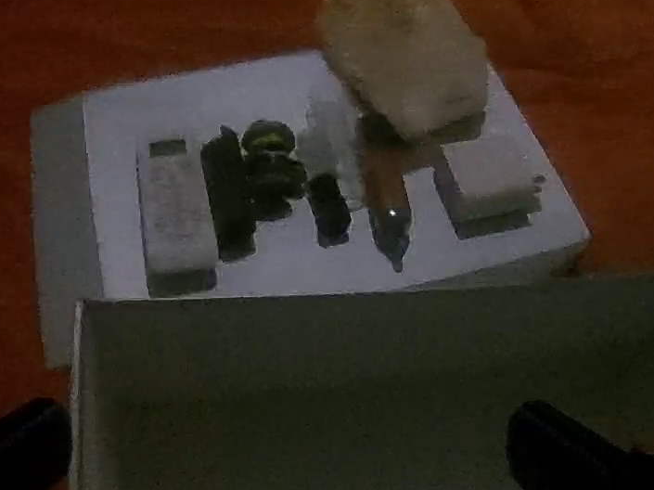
Starting at the middle of the photo, does the path to the white remote head towards or away from the left border? Answer in JSON.
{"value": "towards"}
For a person standing where the camera is and facing the same way, which hand, right or left, is nearer to the white remote? Answer in JSON.
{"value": "left"}
If the image were cropped to keep only x < width / 2, would the part of the white box at [88, 225] be cut out? Answer in JSON.
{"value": "no"}
